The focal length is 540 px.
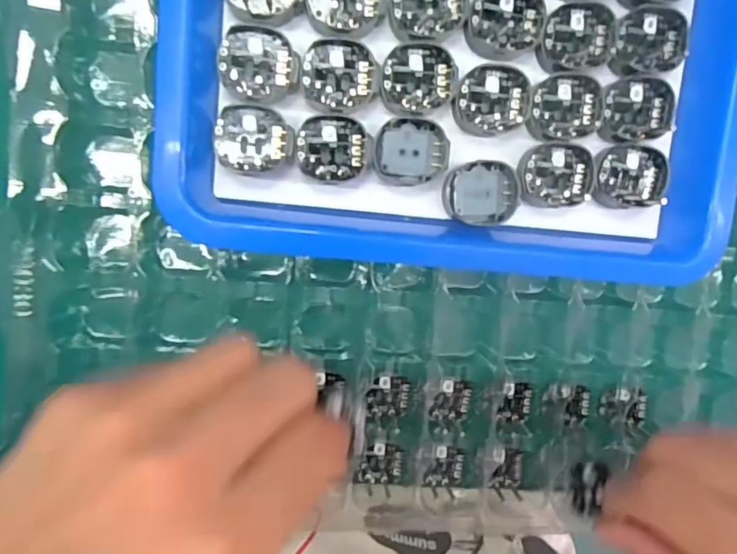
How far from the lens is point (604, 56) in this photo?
0.688 ft

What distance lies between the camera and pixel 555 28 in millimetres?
205

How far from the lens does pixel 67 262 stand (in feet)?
0.69

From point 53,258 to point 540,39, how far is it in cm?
20.2

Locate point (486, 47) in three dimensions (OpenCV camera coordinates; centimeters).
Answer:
(4.4, -8.6, 20.2)

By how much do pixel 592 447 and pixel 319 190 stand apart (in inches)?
6.72

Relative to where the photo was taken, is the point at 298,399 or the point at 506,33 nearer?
the point at 298,399

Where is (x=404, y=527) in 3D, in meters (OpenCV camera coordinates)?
(0.022, 0.149, 0.320)

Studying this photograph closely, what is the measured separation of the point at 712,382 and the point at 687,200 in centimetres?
10.6

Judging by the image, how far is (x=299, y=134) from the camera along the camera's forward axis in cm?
19.9

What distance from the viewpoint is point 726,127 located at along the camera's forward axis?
204mm

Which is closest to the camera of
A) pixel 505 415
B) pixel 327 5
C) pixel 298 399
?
pixel 298 399

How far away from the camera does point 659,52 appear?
0.21 m

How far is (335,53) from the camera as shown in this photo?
0.20 meters

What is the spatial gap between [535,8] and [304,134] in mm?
98

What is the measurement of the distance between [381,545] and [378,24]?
0.26 m

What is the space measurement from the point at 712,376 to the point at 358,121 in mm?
217

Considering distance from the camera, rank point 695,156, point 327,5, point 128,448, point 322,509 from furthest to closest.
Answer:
point 322,509 > point 695,156 > point 327,5 > point 128,448

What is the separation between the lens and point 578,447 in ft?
0.80

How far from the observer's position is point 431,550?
311 mm

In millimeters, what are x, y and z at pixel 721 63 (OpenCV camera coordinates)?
(135, -82, 206)

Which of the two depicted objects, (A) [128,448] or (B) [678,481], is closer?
(A) [128,448]
